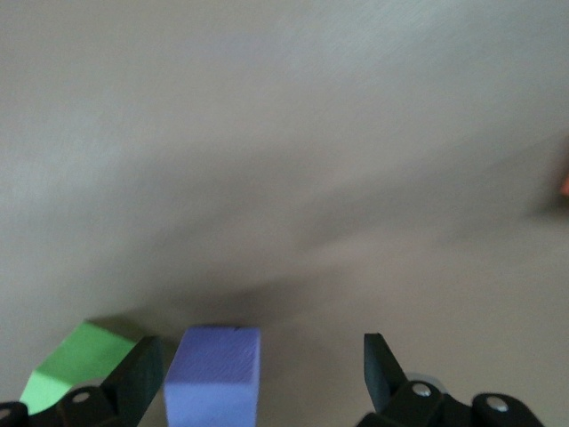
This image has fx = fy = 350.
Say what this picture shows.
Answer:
Colored blocks rest on a plain pale surface, with a dark two-fingered gripper reaching in from the bottom edge.
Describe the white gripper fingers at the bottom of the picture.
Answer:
The gripper fingers are black, not white.
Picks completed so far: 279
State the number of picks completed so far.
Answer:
So far, 279 picks have been completed.
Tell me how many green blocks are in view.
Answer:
There is one green block.
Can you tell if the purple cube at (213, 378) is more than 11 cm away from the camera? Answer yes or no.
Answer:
yes
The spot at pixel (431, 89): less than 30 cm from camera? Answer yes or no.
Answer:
yes
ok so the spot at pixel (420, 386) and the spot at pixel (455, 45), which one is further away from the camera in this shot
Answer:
the spot at pixel (455, 45)
